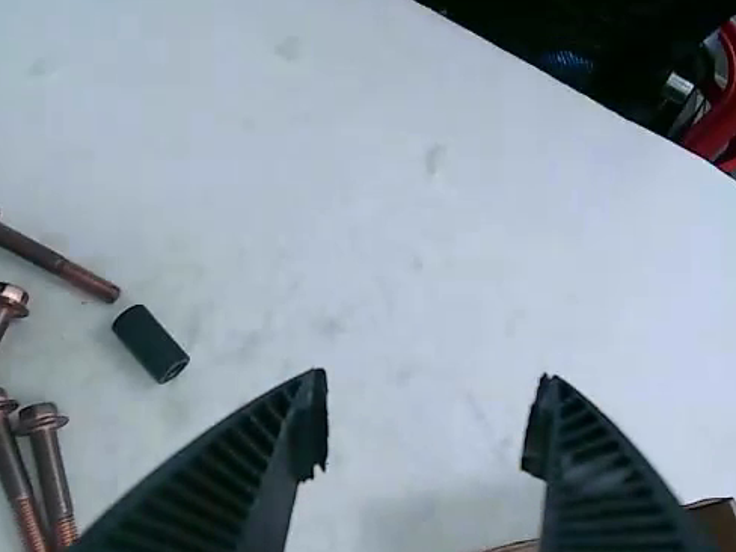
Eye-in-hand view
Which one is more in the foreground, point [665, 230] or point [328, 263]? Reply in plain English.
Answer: It looks like point [328, 263] is nearer.
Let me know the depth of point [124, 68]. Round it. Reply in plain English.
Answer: Approximately 15 inches.
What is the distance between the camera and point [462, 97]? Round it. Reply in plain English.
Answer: Close to 17 inches.
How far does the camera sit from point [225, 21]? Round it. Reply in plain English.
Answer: Roughly 16 inches.
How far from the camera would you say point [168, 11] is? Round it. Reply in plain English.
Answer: Somewhere near 16 inches.
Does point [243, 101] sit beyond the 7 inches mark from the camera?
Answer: yes
